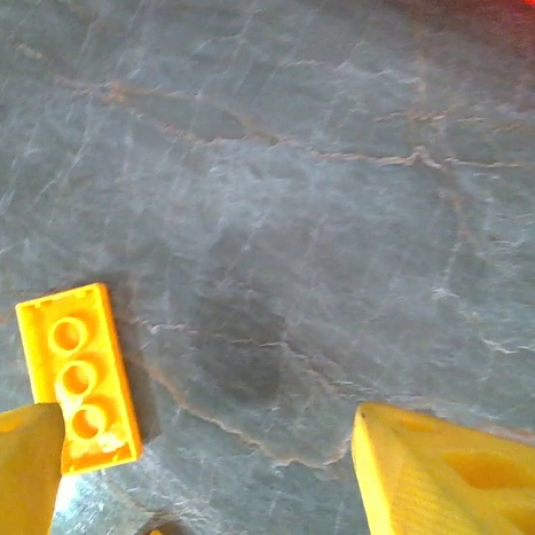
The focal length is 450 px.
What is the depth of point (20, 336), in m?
0.18
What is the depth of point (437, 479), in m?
0.06
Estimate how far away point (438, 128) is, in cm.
17.3
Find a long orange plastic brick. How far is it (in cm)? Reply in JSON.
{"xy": [67, 328], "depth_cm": 16.6}
